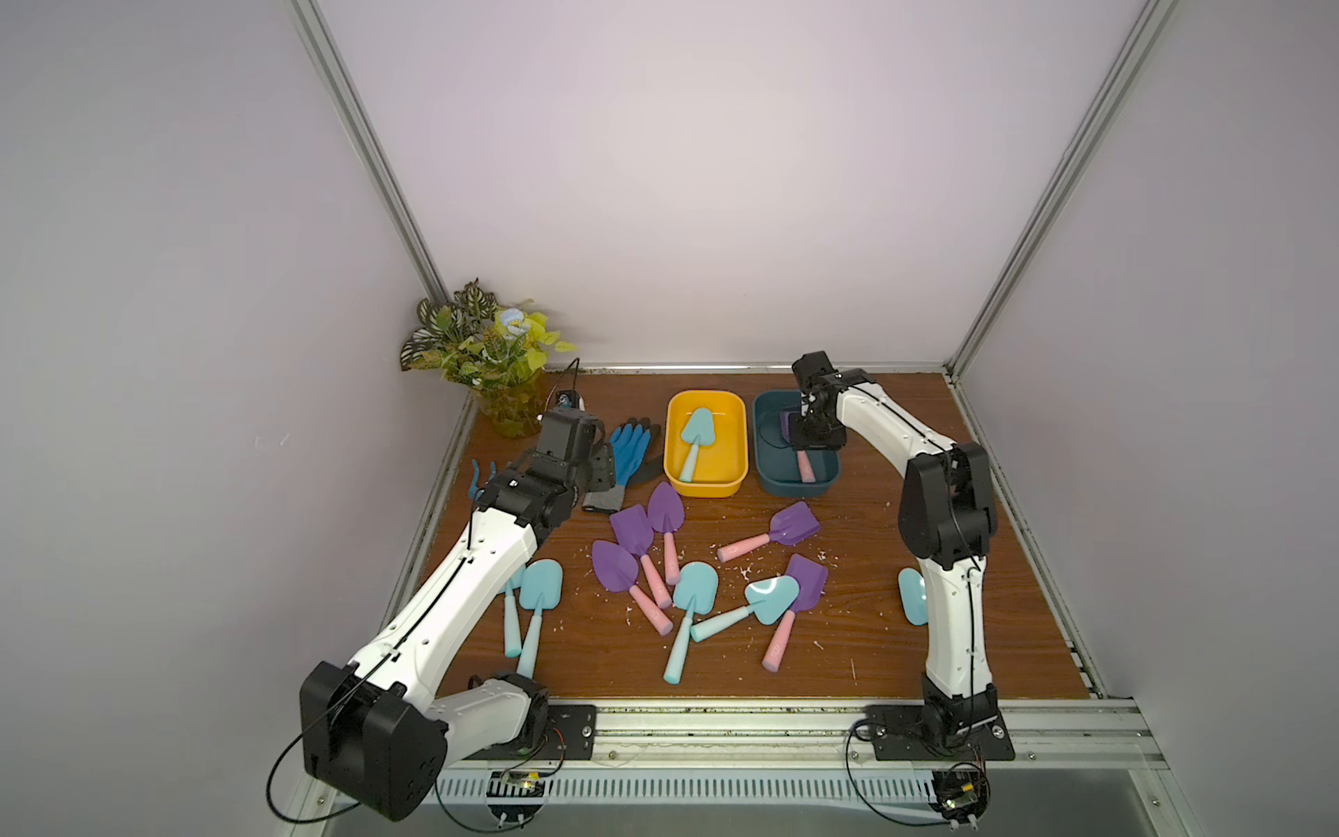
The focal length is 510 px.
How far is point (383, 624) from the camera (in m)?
0.908
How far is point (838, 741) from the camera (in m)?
0.749
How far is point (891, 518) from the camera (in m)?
0.976
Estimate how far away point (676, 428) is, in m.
1.107
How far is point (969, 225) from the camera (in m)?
0.993
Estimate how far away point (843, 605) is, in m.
0.870
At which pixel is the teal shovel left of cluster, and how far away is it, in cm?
(700, 429), 110.5 cm
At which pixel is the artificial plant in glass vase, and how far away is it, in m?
(501, 351), 0.997 m
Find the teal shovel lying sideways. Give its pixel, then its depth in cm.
(768, 598), 87.6 cm
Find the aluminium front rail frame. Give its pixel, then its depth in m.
(680, 769), 0.726 m
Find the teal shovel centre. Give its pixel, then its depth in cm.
(693, 594), 88.1 cm
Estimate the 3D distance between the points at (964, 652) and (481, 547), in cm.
58.4
